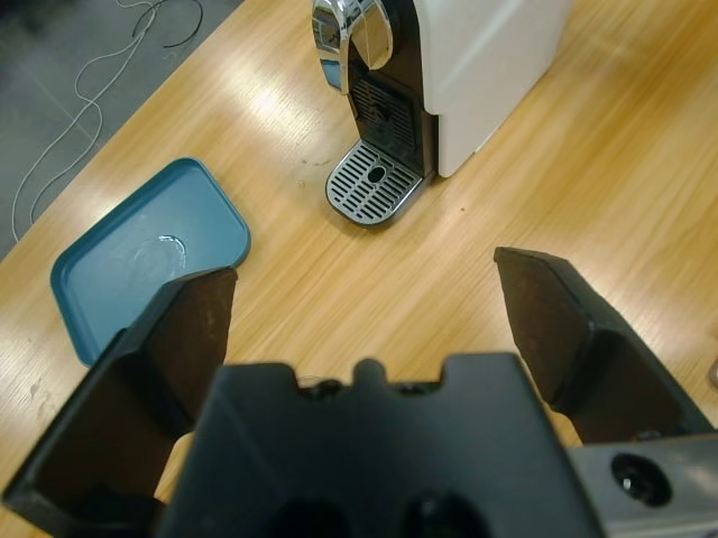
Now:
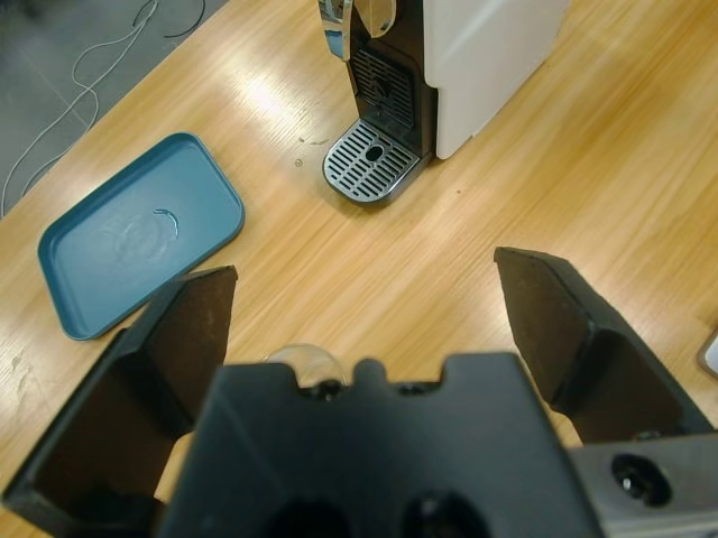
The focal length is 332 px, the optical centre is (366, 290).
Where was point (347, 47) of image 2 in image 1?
[345, 79]
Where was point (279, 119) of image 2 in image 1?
[281, 140]
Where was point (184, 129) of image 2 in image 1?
[188, 153]
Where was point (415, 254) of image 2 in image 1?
[421, 275]
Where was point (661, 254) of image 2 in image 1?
[671, 269]
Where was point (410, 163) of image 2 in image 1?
[412, 183]
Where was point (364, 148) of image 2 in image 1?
[366, 169]
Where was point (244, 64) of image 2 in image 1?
[245, 84]
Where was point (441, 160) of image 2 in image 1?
[444, 178]
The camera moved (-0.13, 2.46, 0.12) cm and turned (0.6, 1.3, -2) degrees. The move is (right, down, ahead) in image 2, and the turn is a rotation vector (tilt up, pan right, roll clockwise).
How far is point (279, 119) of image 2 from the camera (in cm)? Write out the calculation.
In image 1: (281, 140)
Lens distortion: small
Without the rotation = (281, 140) rotated by (-0.6, -1.3, 2) degrees = (279, 140)
Shift in y = 140 - 119 = 21 px
Pixels from centre = 140 - 290 = -150 px
Depth = (focal length × move down - pixels from centre × move ahead) / shift = (332 × 2.46 - (-150) × 0.12) / 21 = (816.72 - (-18)) / 21 = 834.72 / 21 = 39.7 cm
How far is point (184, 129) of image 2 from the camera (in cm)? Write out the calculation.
In image 1: (188, 153)
Lens distortion: small
Without the rotation = (188, 153) rotated by (-0.6, -1.3, 2) degrees = (184, 149)
Shift in y = 149 - 129 = 20 px
Pixels from centre = 149 - 290 = -141 px
Depth = (focal length × move down - pixels from centre × move ahead) / shift = (332 × 2.46 - (-141) × 0.12) / 20 = (816.72 - (-16.92)) / 20 = 833.64 / 20 = 41.7 cm
